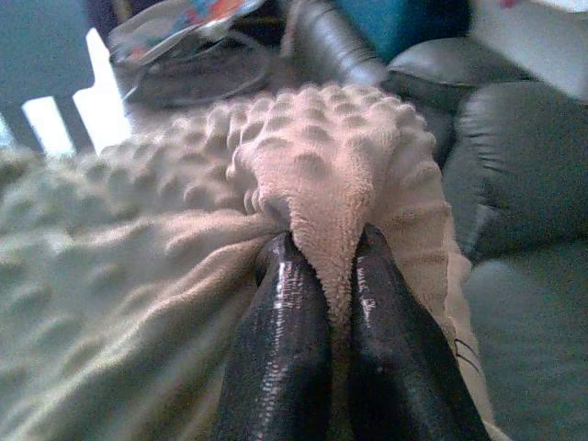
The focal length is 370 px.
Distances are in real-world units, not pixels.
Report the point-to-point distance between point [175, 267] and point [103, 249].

About 2.6 cm.

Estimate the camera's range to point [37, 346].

About 9.6 cm.

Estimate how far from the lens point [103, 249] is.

About 11.2 cm.

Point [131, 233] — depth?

About 11.4 cm.

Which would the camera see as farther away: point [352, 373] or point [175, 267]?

Point [175, 267].

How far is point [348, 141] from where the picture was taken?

About 12.0 cm.

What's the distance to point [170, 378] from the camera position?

About 8.3 cm.

